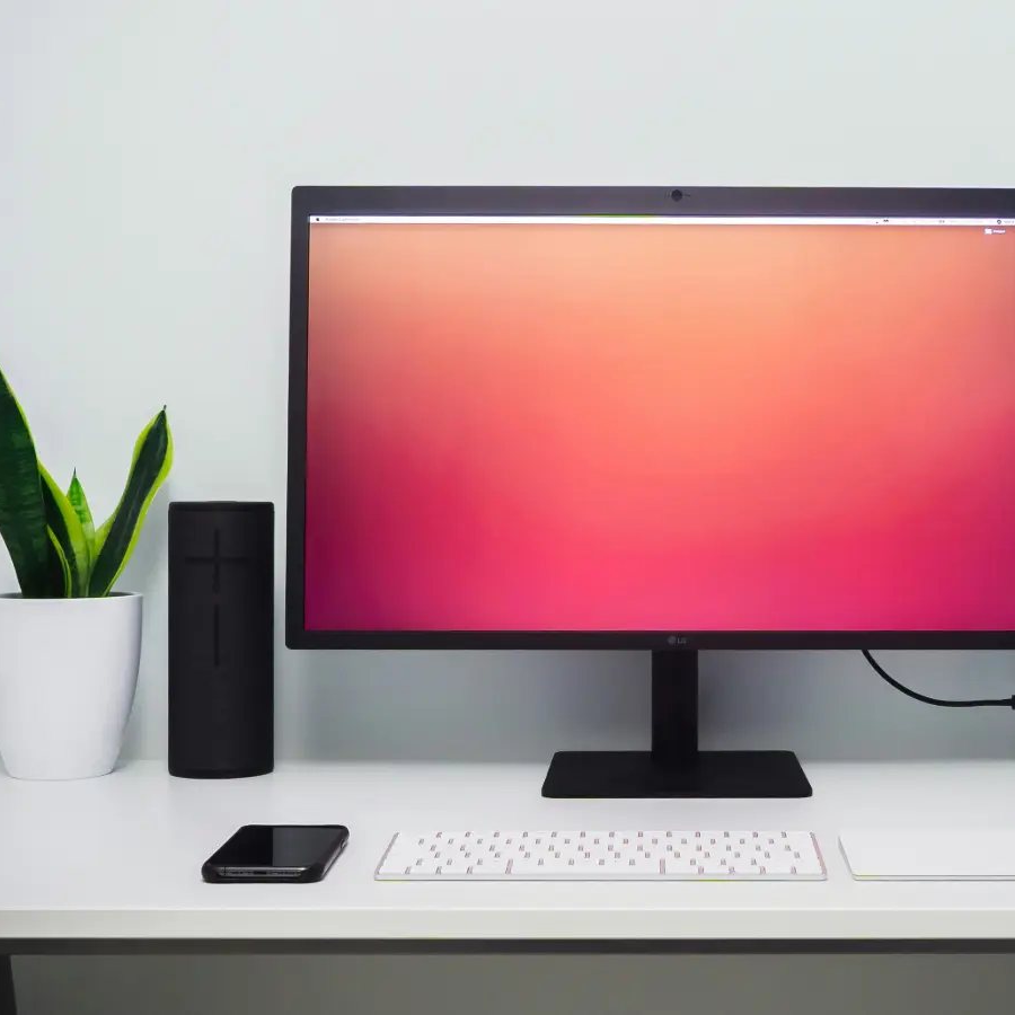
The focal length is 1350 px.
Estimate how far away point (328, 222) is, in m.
1.052
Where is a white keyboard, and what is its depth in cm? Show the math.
Position in the image: (602, 858)
Edge pixels: (382, 858), (822, 858)
Size in pixels = 822 - 382 = 440 px
Physical size ~ 28.0 cm
Distance = focal length * physical size / size in pixels = 1350 * 28.0 / 440 = 85.9 cm
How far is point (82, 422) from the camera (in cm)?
121.4
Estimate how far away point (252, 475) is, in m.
1.215
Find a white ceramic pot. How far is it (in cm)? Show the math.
Position in the image: (59, 681)
Edge pixels: (52, 777), (68, 600)
Size in pixels = sqrt((68 - 52)**2 + (777 - 600)**2) = 178 px
Physical size ~ 14.2 cm
Distance = focal length * physical size / size in pixels = 1350 * 14.2 / 178 = 107.7 cm
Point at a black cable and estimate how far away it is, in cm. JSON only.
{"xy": [978, 703], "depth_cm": 120.4}
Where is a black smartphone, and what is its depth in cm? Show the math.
Position in the image: (277, 853)
Edge pixels: (205, 864), (347, 844)
Size in pixels = sqrt((347 - 205)**2 + (864 - 844)**2) = 143 px
Physical size ~ 9.1 cm
Distance = focal length * physical size / size in pixels = 1350 * 9.1 / 143 = 85.9 cm
